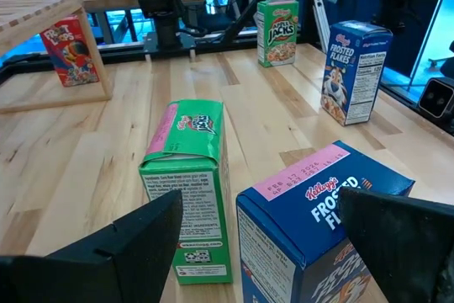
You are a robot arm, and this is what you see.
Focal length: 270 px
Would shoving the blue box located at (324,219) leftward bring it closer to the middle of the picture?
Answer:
yes
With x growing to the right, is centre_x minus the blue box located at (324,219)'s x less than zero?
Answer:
yes
